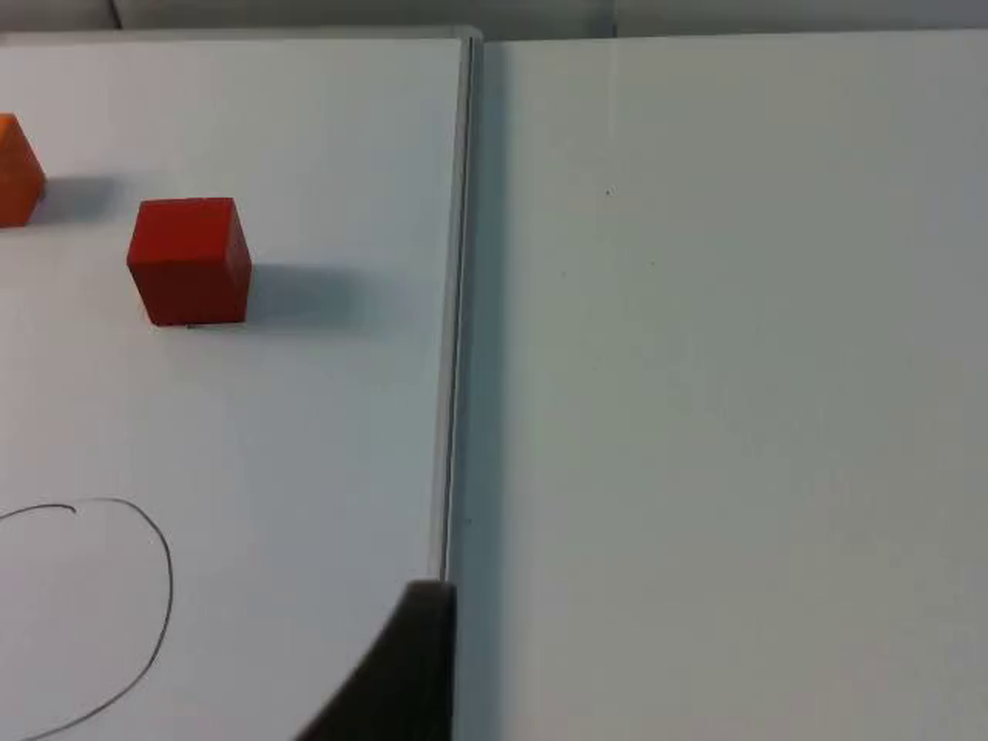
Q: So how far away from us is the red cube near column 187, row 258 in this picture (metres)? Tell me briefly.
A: Roughly 0.487 meters from the viewpoint.
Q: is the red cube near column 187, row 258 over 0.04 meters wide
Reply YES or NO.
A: YES
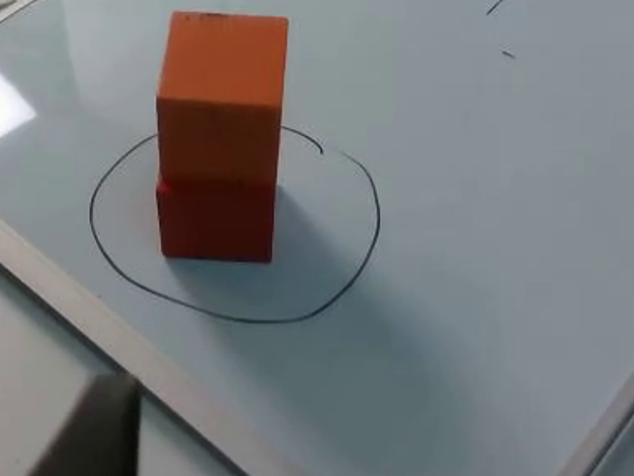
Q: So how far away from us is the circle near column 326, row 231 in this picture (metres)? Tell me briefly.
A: Roughly 0.467 meters from the viewpoint.
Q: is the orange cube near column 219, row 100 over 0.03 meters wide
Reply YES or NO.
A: YES
